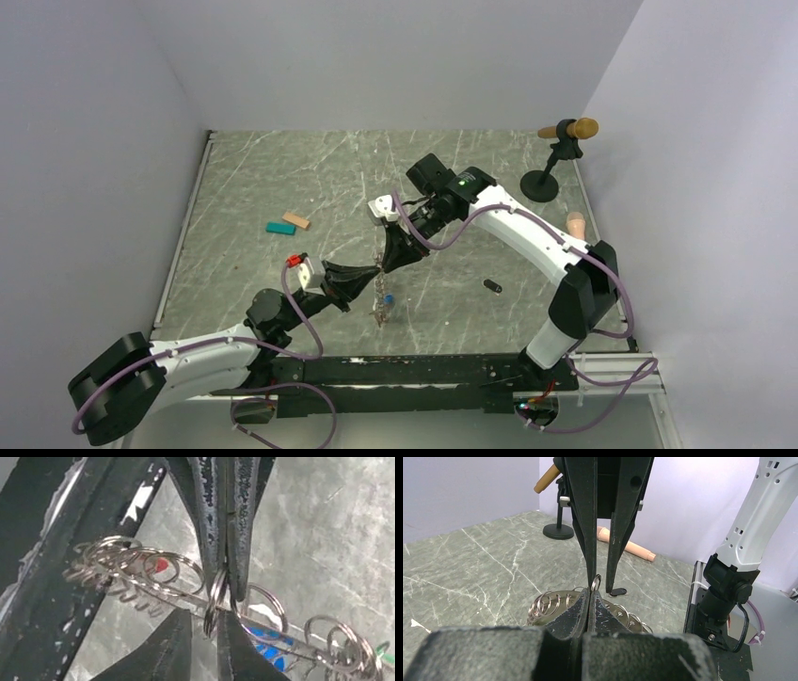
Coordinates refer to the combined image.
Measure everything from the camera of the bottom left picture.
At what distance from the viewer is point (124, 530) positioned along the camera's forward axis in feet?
1.266

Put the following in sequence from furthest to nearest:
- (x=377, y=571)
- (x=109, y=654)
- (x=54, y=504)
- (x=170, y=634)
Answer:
1. (x=54, y=504)
2. (x=109, y=654)
3. (x=377, y=571)
4. (x=170, y=634)

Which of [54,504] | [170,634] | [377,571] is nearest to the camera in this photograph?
[170,634]

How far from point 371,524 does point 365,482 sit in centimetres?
3.4

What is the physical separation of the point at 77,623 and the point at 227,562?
0.833 feet

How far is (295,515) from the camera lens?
364 millimetres

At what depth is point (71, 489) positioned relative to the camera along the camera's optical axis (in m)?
0.396

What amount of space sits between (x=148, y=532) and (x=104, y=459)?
0.072 meters

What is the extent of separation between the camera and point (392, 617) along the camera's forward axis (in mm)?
338

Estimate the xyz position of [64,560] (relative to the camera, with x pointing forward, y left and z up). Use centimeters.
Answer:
(38.6, 10.4, 0.7)

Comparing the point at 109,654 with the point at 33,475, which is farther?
the point at 33,475

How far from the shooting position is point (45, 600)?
1.255 feet

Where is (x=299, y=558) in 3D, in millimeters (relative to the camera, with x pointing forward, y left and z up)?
(358, -76, 8)

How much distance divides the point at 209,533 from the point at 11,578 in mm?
289

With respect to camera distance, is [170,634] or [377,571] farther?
[377,571]

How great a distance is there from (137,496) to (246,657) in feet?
0.989

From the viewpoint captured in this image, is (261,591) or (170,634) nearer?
(170,634)

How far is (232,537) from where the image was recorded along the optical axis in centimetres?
14.3

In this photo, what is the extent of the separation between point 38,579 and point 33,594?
1.2cm

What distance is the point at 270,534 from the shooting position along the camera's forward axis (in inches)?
14.36

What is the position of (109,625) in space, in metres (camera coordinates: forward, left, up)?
(0.373, 0.067, -0.043)

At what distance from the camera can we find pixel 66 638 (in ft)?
1.232

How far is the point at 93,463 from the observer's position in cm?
39.7
